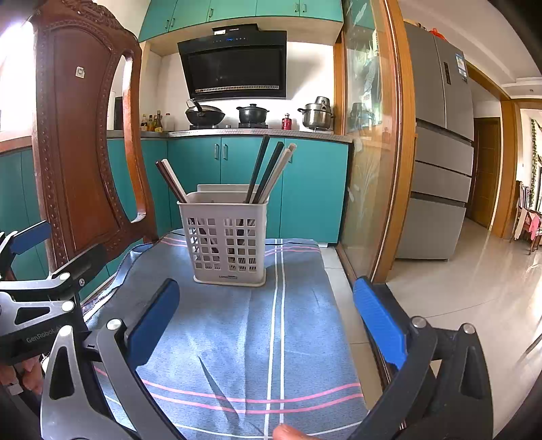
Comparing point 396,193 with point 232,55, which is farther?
point 232,55

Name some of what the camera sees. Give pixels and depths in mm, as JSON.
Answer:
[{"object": "bottles", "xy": [154, 123], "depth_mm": 1592}, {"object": "blue striped cloth", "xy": [236, 332], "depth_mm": 247}]

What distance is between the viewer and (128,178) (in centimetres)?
96.2

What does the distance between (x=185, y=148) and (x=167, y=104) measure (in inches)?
32.55

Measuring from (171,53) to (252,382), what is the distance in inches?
98.01

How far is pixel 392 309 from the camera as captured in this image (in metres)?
0.07

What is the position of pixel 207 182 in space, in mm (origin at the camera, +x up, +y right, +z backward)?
(252, -417, -1372)

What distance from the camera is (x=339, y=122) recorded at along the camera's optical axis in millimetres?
1495

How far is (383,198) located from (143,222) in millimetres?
833

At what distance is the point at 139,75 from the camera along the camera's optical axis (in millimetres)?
343

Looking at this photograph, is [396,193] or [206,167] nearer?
[396,193]

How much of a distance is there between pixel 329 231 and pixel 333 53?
63.06 inches

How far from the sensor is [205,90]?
1534 millimetres

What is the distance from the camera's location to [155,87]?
1.56 m

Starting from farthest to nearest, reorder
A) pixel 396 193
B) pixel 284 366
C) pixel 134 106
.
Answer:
pixel 396 193 > pixel 134 106 > pixel 284 366

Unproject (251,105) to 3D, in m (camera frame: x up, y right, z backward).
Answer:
(0.865, -0.129, -1.405)

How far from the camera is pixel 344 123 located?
141.5 cm

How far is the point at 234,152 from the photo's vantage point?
4.241ft
